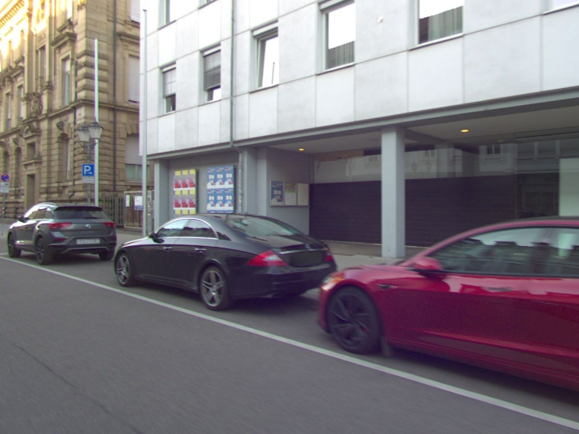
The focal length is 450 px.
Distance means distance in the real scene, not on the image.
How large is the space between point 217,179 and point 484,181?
1012 cm

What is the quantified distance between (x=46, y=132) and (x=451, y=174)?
27723 millimetres

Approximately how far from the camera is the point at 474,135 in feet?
41.2

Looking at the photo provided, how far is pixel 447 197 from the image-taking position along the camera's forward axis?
1350 cm

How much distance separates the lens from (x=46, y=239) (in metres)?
11.6

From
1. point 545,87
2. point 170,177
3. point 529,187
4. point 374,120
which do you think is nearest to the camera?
point 545,87

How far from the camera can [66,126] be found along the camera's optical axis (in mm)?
28783

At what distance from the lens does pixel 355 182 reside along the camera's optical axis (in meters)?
16.2

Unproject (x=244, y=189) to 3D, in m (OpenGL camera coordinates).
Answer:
(-1.60, 0.97, -16.40)

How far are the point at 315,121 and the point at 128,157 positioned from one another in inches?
765

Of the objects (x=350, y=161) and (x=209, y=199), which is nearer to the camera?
(x=350, y=161)

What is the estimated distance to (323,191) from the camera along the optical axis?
1728 cm

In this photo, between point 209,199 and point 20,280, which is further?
point 209,199

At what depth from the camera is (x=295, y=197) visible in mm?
17114

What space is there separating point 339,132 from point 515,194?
5207 mm

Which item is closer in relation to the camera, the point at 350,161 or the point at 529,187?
the point at 529,187

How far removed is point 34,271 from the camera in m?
10.9

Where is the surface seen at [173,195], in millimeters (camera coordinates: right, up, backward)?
(-5184, 971, -20629)

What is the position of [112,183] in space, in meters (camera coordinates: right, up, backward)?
(-10.67, 2.00, -28.03)

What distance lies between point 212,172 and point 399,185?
29.2ft

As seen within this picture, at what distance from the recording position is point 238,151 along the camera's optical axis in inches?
638

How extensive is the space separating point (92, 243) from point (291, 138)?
6.35 m

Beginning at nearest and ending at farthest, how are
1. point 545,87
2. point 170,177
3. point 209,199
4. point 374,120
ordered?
point 545,87 → point 374,120 → point 209,199 → point 170,177
